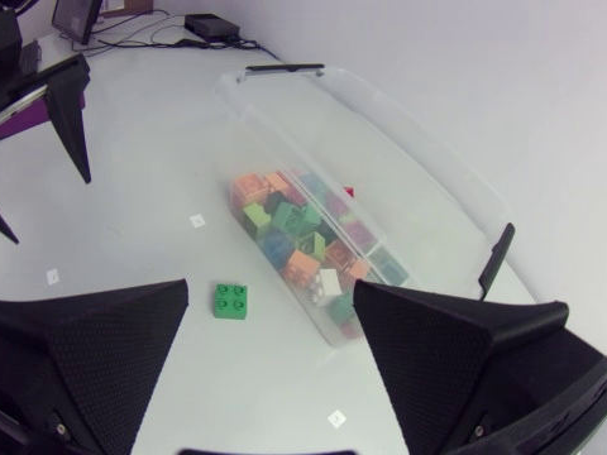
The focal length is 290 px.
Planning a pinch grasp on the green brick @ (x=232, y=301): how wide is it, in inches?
1.3
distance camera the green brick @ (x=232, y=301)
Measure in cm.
27.5
